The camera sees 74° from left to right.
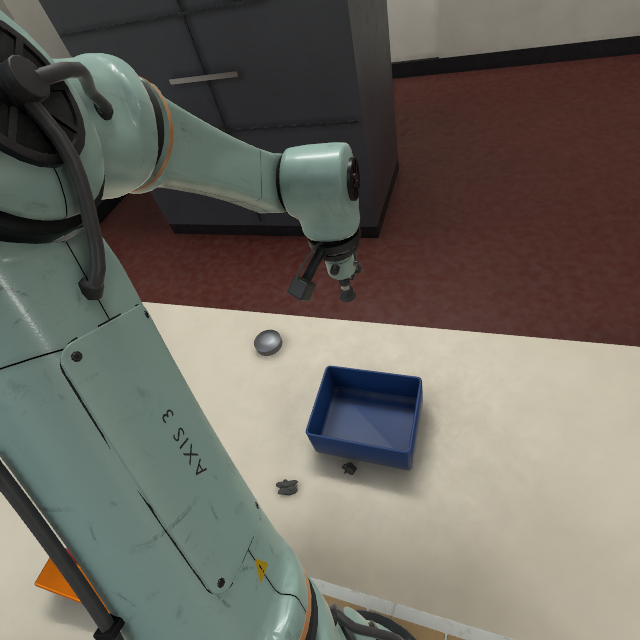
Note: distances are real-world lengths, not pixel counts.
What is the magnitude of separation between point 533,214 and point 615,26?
2.000 metres

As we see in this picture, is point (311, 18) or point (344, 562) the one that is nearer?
point (344, 562)

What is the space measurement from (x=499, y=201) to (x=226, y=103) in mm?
1549

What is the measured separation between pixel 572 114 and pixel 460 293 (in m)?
1.765

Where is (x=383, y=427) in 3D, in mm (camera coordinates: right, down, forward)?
(130, 220, 867)

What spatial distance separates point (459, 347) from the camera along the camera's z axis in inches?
37.72

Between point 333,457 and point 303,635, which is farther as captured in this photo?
point 333,457

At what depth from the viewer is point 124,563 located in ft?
0.602

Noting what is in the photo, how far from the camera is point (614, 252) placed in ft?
6.549

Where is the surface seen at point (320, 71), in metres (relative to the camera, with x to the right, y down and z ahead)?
(0.002, -1.048, 1.791)

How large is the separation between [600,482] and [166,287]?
2315mm

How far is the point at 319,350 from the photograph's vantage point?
3.393 feet

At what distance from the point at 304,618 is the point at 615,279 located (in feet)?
7.086

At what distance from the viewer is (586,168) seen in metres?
2.426

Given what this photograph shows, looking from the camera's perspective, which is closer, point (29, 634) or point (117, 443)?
point (117, 443)

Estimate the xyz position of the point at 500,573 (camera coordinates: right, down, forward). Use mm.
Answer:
(287, 403, 675)

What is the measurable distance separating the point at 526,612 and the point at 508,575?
5.0cm

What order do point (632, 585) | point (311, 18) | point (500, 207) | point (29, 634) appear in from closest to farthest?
point (632, 585) < point (29, 634) < point (311, 18) < point (500, 207)

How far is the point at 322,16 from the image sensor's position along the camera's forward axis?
163.1cm

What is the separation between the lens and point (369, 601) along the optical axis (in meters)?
0.502

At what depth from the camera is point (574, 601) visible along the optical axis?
2.081 ft

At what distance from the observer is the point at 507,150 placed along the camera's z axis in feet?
8.848

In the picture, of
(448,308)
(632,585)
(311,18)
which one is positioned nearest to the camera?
(632,585)
